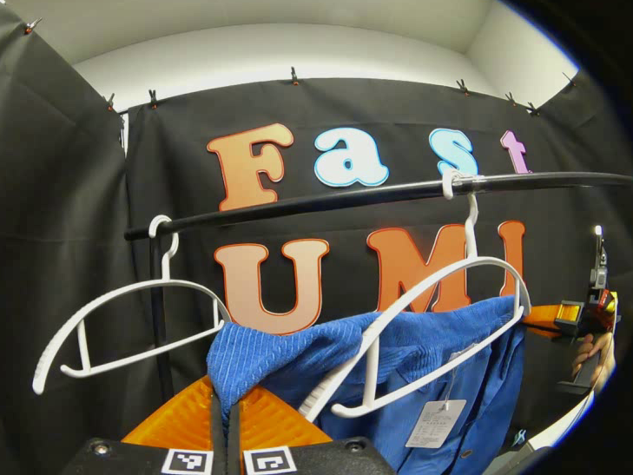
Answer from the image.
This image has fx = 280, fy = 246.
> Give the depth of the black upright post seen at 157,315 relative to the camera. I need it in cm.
28.0 cm.
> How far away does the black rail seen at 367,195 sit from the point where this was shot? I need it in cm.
25.5 cm.
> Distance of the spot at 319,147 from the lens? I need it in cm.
82.1 cm.
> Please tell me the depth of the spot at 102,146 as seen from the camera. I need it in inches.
24.8 in.
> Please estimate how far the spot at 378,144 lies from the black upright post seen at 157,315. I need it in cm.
81.8 cm.
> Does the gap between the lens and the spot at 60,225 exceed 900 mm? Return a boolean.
False
